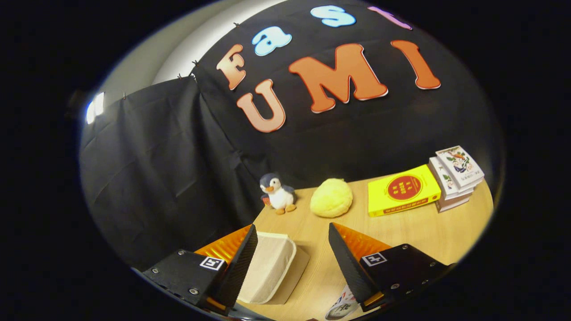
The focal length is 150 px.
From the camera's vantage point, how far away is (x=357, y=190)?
57.7 cm

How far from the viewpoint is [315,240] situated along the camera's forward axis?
449 millimetres

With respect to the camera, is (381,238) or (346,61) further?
(346,61)

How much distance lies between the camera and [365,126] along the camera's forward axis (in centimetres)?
56.3

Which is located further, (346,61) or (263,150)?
(263,150)

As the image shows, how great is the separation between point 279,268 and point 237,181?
2.777ft

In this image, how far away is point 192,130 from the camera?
837mm

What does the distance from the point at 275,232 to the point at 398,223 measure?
486 mm

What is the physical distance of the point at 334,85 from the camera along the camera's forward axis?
51.0 cm

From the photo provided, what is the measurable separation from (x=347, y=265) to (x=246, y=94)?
35.63 inches

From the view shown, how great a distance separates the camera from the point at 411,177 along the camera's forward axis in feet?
1.309

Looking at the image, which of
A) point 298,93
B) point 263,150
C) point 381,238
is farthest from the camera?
point 263,150

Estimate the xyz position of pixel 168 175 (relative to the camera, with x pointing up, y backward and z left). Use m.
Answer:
(-0.063, -0.669, 0.749)

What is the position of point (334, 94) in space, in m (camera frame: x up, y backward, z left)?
(0.353, -0.539, -0.188)

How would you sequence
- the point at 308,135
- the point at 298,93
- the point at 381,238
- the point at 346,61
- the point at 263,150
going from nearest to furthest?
the point at 381,238 < the point at 346,61 < the point at 298,93 < the point at 308,135 < the point at 263,150

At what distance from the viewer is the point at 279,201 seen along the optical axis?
2.150ft

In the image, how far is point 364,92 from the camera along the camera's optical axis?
1.547 ft

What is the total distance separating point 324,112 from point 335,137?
0.487 feet

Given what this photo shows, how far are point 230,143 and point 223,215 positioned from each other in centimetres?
60.0

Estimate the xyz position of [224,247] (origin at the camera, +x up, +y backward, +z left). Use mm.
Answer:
(-74, -91, 53)

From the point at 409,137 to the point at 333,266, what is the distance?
64.6 cm

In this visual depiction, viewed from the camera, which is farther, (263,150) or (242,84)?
(263,150)

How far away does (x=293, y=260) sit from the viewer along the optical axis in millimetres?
303
